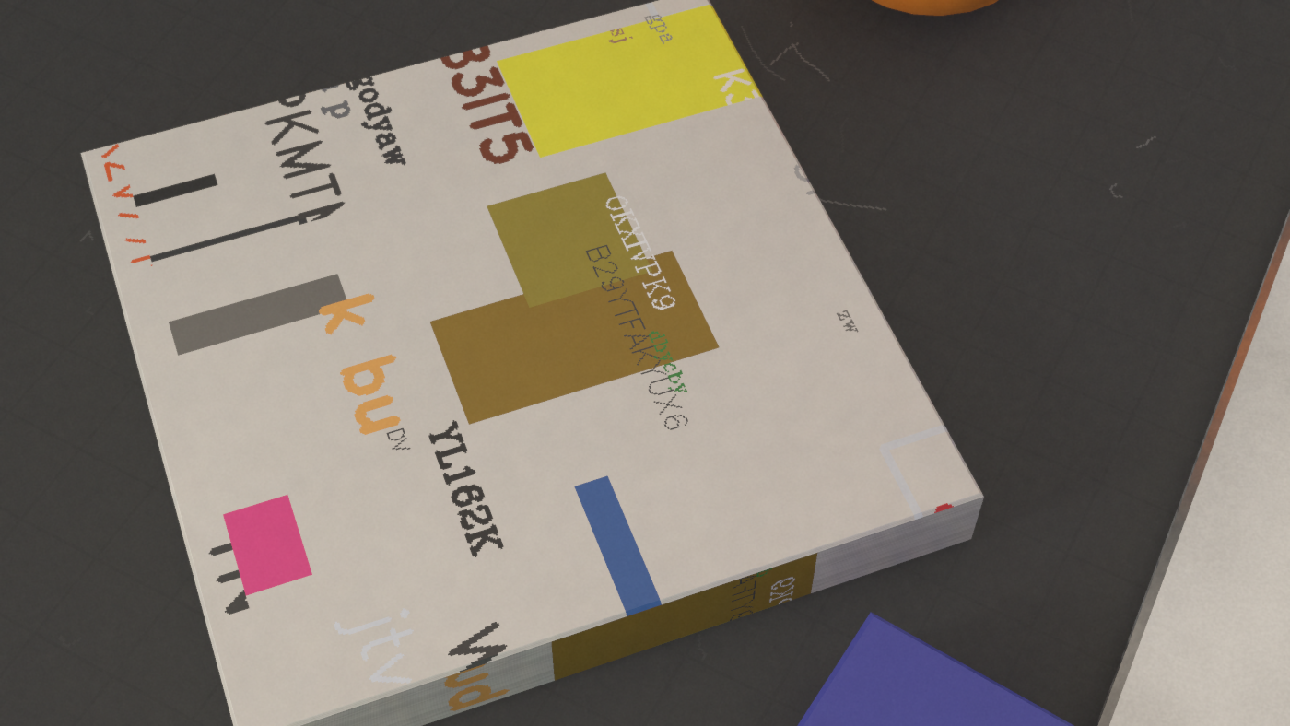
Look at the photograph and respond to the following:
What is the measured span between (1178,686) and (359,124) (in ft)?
0.766

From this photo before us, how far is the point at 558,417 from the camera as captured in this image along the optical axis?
1.349 ft

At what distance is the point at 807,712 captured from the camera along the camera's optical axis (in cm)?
36.8

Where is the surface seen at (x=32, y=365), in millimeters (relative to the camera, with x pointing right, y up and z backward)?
(-146, -1, -443)

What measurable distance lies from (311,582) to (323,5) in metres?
0.192

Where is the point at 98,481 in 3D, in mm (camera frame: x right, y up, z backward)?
(-125, -27, -425)

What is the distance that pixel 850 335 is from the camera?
0.424 metres

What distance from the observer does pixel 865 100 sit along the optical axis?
49.3 centimetres

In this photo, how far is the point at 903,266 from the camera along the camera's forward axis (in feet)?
1.513

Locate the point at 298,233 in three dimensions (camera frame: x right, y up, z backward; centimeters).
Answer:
(-8.2, 3.1, -44.1)

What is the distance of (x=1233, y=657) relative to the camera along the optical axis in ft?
1.272

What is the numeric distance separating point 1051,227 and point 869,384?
0.274ft

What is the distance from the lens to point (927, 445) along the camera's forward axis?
407 millimetres

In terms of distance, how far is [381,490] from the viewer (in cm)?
40.0

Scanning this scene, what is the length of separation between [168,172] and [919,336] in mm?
187

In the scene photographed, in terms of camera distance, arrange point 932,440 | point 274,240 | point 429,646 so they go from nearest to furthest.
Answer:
point 429,646, point 932,440, point 274,240

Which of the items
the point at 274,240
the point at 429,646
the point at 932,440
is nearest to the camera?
the point at 429,646

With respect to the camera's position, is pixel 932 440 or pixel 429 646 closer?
pixel 429 646

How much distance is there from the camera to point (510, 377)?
1.369 ft

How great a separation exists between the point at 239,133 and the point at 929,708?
22.0 centimetres

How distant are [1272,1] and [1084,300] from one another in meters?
0.123

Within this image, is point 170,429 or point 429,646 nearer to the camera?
point 429,646
